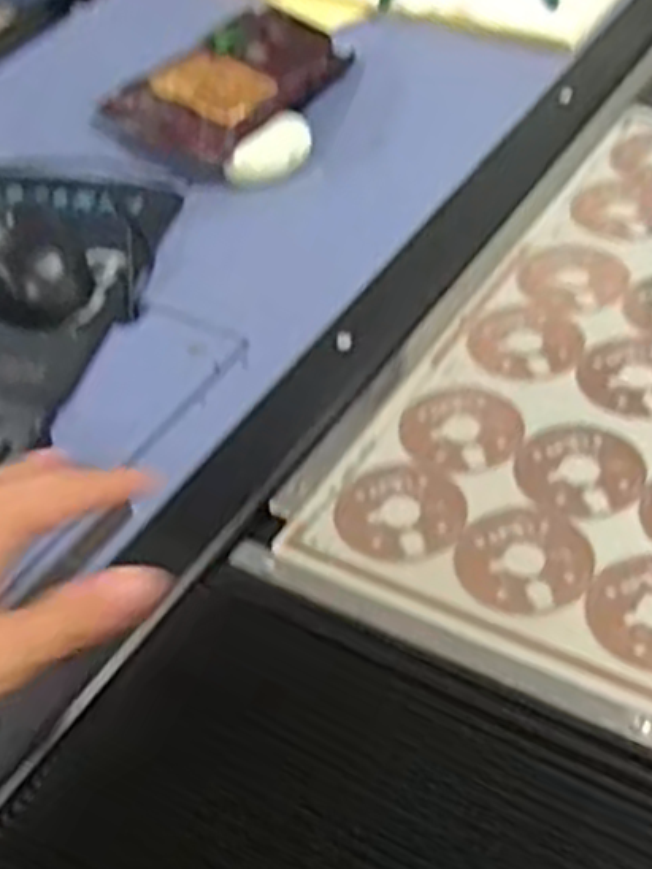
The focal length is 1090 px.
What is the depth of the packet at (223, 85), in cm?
75.5
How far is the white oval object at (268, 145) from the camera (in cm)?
71.3
